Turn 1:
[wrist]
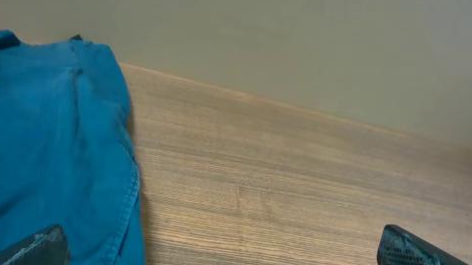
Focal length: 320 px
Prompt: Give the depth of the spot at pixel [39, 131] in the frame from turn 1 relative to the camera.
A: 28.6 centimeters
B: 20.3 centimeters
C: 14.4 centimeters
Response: A

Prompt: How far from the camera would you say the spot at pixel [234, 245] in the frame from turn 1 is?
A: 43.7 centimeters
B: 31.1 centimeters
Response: B

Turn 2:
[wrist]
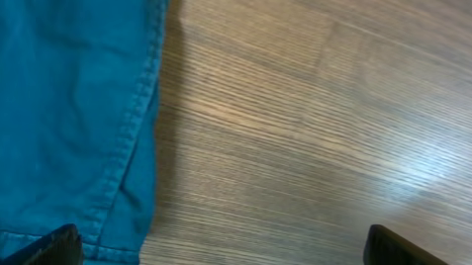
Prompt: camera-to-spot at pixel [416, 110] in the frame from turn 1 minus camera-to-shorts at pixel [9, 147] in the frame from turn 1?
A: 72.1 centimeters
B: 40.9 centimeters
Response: B

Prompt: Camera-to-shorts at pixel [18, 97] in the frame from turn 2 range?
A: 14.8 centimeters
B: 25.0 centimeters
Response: A

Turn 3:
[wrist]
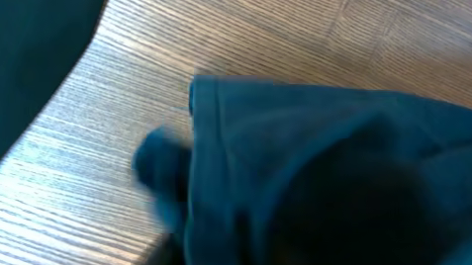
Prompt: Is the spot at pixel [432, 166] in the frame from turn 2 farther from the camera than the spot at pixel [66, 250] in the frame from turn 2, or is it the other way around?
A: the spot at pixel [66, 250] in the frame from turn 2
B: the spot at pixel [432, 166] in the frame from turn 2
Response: B

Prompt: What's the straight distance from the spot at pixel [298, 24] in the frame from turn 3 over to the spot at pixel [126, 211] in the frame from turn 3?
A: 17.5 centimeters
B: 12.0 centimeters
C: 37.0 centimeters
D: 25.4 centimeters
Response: A

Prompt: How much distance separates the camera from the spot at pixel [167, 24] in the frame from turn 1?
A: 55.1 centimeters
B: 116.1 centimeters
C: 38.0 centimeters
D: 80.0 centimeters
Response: A

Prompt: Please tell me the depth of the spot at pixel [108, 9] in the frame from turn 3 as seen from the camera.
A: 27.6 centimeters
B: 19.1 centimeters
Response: B

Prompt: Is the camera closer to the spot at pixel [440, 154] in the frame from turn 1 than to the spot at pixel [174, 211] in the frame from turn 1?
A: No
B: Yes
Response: A

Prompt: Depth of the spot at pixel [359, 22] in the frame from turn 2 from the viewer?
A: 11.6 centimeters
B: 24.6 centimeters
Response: B

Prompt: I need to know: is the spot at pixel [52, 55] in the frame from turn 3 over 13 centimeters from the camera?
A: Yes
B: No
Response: A

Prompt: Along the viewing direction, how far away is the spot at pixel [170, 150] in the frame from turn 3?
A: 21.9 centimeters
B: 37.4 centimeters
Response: A

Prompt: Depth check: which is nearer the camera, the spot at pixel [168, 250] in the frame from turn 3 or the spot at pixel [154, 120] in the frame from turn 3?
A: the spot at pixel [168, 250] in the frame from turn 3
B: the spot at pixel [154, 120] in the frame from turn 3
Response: A

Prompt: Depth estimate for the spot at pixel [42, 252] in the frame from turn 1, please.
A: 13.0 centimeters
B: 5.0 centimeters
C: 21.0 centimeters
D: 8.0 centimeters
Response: D

